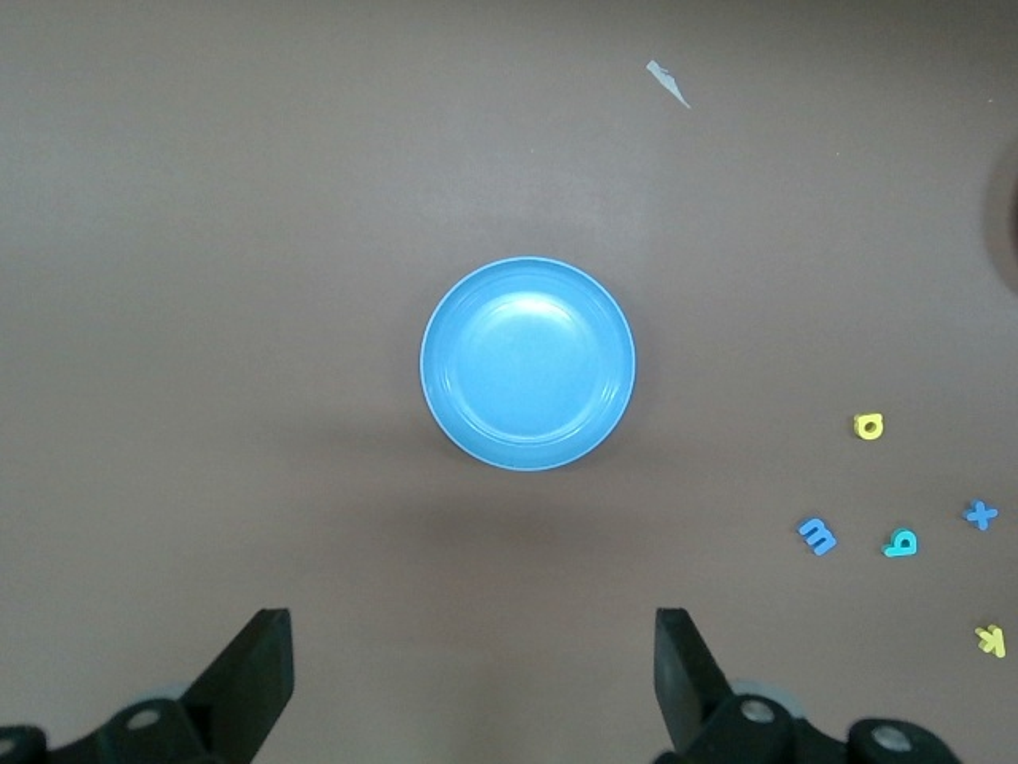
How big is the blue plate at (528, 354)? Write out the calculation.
Real size ≈ 19.6 cm
Edges: (452, 439), (602, 288)
Size in pixels = √((602 - 452)² + (439 - 288)²) = 213 px
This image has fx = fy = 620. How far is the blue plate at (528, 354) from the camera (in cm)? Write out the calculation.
Distance = focal length × real size / size in pixels = 620 × 19.6 / 213 = 57.1 cm
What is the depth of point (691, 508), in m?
0.609
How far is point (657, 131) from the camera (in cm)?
56.0
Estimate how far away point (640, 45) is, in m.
0.550
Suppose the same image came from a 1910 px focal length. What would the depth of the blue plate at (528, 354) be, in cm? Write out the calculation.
Distance = focal length × real size / size in pixels = 1910 × 19.6 / 213 = 175.8 cm
